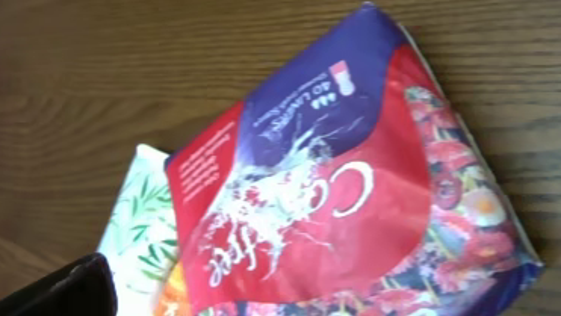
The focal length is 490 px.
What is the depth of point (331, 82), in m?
0.182
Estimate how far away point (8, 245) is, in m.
0.402
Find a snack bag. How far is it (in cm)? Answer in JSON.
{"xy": [357, 253], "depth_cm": 15.4}
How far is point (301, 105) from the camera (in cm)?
18.4
